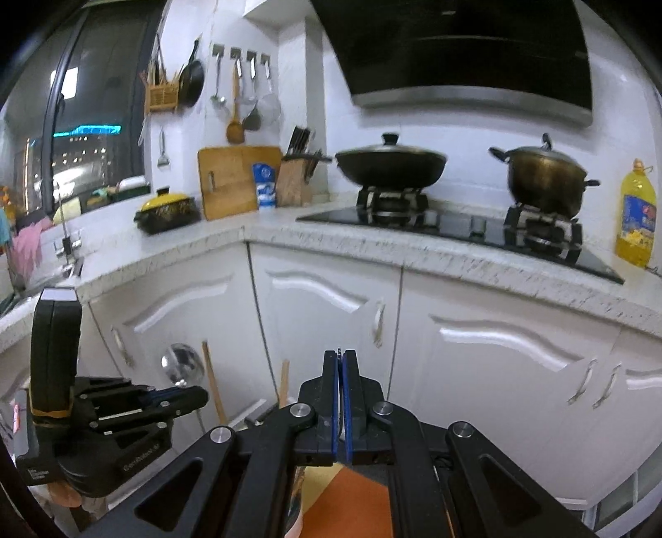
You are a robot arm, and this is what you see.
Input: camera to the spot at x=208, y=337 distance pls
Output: Looks like 0.655m.
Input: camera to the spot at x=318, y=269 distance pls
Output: Looks like 0.567m.
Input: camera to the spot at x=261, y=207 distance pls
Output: Looks like 0.952m.
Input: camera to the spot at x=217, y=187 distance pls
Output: Looks like 0.818m.
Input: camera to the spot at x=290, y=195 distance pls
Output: Looks like 0.957m.
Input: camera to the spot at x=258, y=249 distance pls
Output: Looks like 0.671m.
